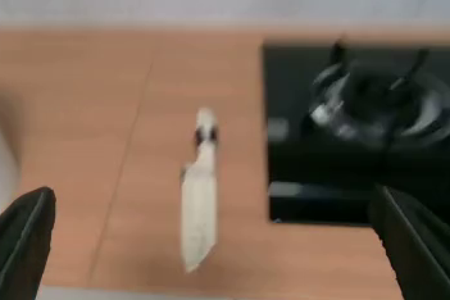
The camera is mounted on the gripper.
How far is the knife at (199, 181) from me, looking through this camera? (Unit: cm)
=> 50
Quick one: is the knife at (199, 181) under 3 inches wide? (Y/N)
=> Y.
